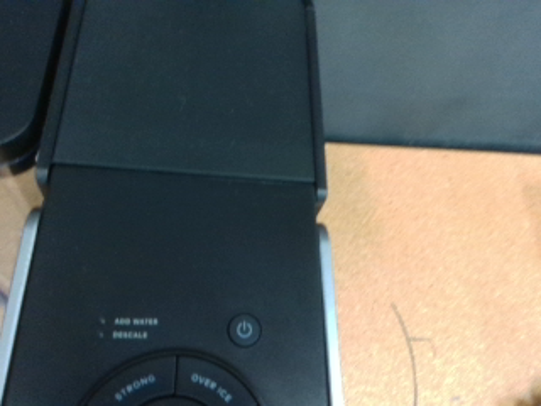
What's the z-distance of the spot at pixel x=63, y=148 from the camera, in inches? about 8.3in
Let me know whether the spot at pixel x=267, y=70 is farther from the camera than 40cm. no
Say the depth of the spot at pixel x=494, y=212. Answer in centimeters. about 61.3cm
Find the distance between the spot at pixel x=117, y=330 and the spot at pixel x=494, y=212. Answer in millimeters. about 532mm
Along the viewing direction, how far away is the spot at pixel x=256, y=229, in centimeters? about 21.0cm
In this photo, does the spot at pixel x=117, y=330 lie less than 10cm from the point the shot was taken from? no
